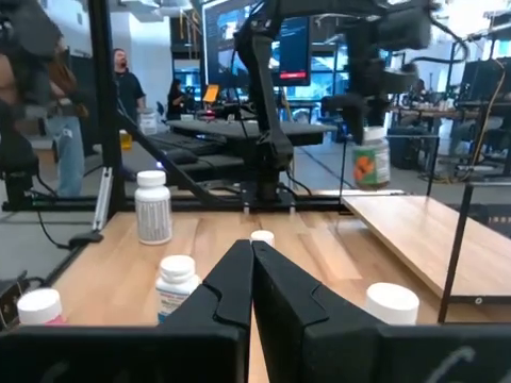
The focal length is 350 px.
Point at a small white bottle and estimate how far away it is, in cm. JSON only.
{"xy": [151, 196], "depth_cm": 61.8}
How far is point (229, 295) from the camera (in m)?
0.069
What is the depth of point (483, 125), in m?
3.613
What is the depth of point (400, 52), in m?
0.588
